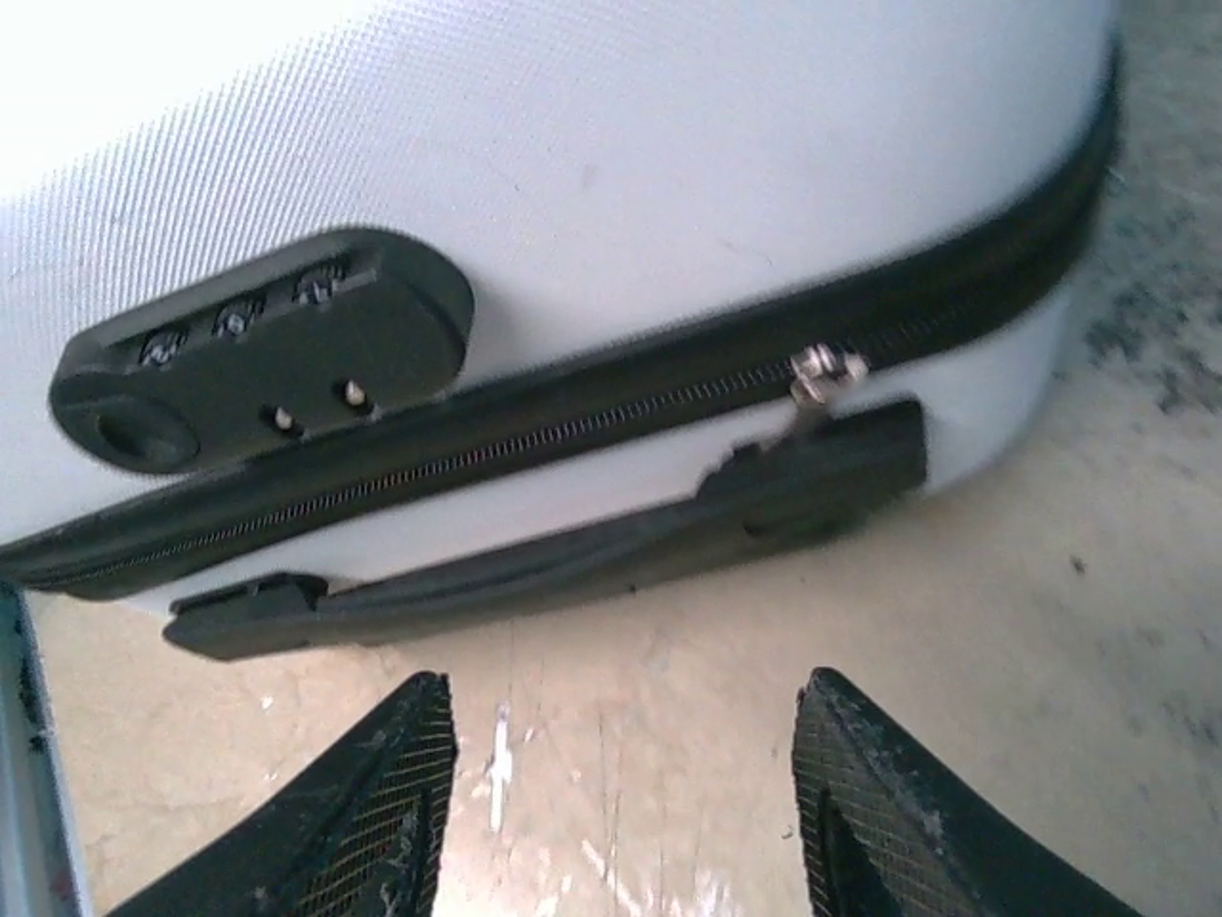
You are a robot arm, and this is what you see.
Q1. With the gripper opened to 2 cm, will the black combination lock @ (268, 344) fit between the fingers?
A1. nope

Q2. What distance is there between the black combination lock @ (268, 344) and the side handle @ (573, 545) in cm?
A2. 9.9 cm

